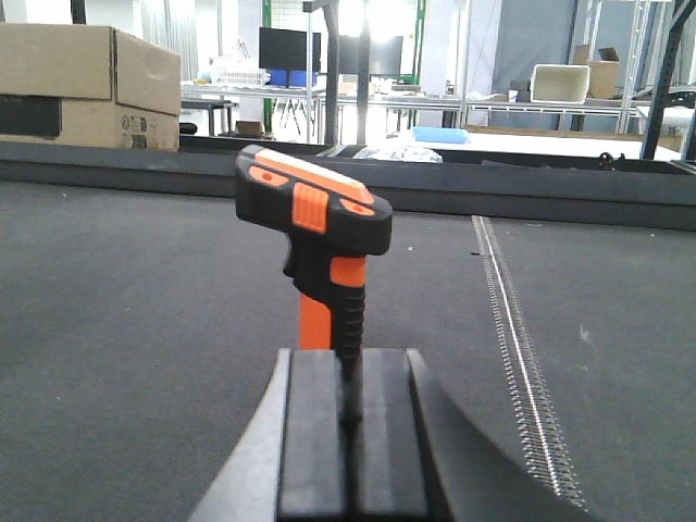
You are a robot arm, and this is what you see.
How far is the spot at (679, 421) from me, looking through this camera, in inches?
15.4 inches
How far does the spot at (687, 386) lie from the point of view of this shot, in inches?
17.2 inches
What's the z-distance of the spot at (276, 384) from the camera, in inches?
4.1 inches
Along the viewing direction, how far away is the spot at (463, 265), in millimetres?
685 millimetres
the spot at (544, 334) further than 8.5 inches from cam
yes
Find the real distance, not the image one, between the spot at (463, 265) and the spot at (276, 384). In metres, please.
0.604 metres
